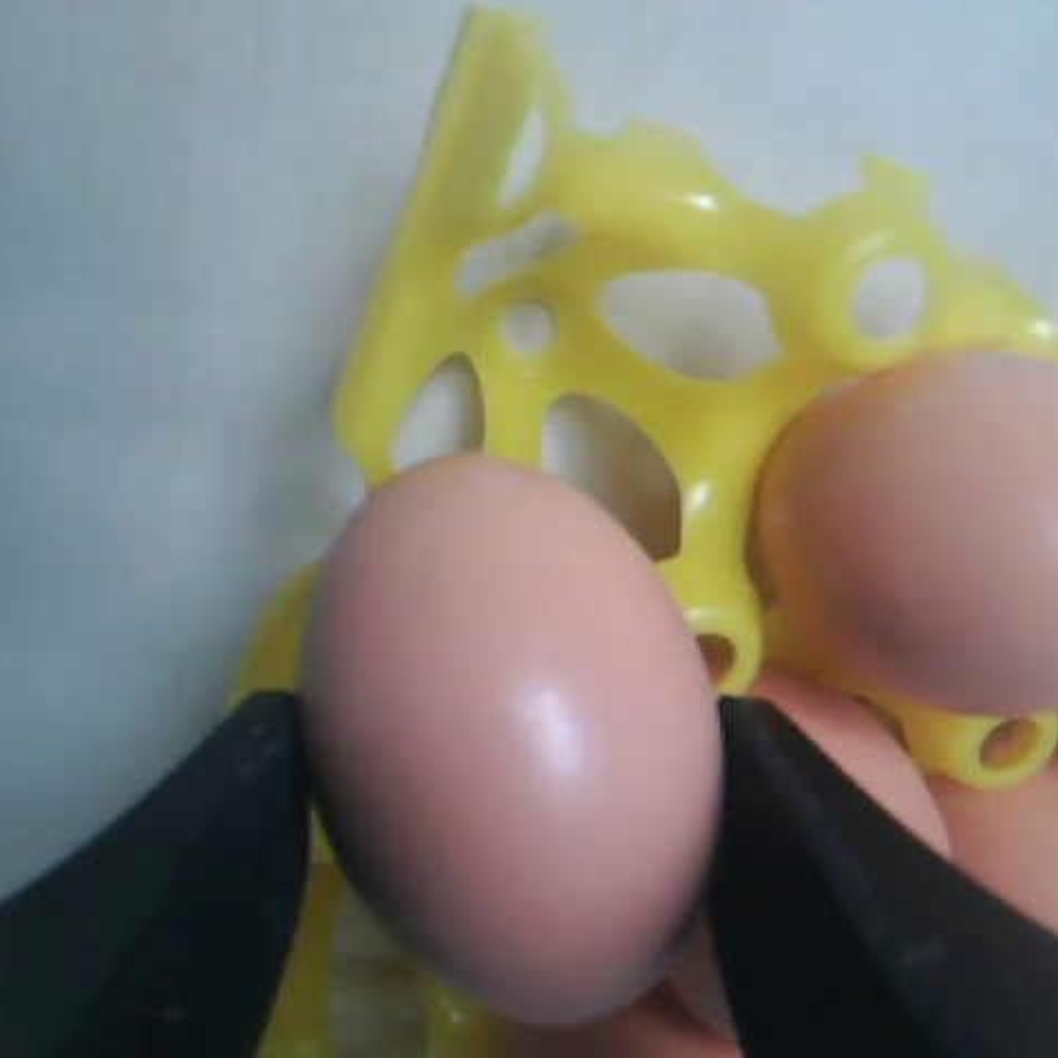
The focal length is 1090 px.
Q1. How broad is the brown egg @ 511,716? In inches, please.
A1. 1.6 in.

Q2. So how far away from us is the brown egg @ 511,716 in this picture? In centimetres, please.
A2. 9.5 cm.

